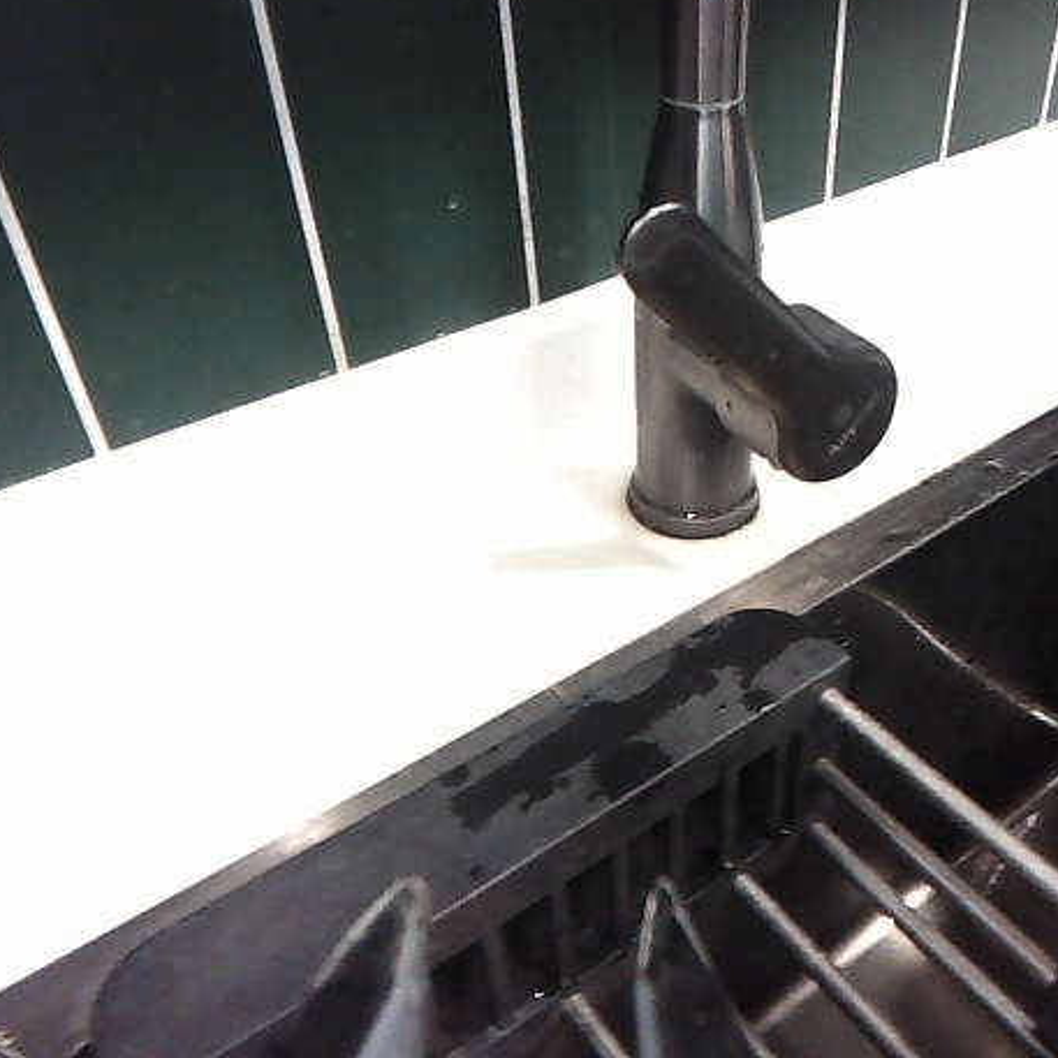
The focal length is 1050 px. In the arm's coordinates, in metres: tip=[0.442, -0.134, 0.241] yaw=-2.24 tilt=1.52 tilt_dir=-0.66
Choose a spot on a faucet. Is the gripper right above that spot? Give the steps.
Faucet: at (700, 295)
Spot straight below the gripper: below the picture
Error right in the picture ≈ 0.020 m
Error up in the picture ≈ 0.169 m
Picture right, in the arm's axes = (cos(yaw), sin(yaw)) = (cos(-2.24), sin(-2.24)) = (-0.620, -0.784)
Picture up, in the arm's axes = (-sin(yaw), cos(yaw)) = (0.784, -0.620)
Move = error right · picture right + error up · picture up = 0.020 · (-0.620, -0.784) + 0.169 · (0.784, -0.620) = (0.120, -0.120) m
New position = tip + move = (0.442, -0.134) + (0.120, -0.120) = (0.562, -0.254) m
Distance to move = √(0.120² + (-0.120)²) = 0.170 m
Lined up (within 0.02 m)? 0.170 ≥ 0.02, so no
